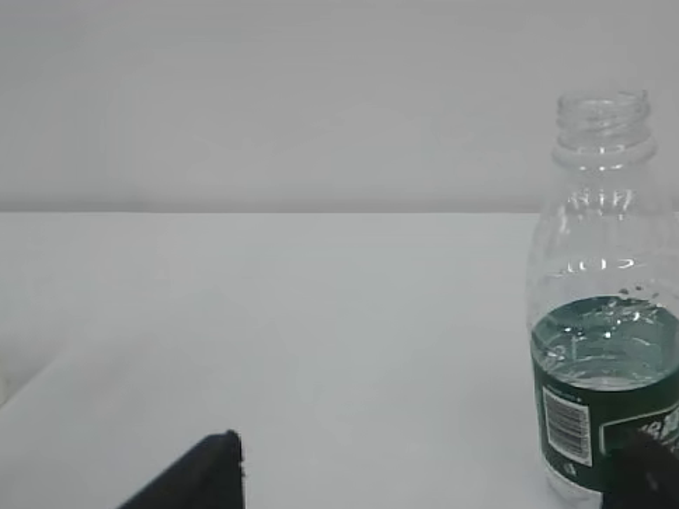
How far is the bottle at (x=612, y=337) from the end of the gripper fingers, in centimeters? That's about 14 centimetres.
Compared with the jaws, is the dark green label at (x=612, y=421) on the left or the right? Right!
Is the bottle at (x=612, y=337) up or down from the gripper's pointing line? Shift down.
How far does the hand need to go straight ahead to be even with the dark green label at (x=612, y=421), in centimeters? I'd say 11 centimetres.
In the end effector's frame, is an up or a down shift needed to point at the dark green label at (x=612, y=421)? The gripper should go down.
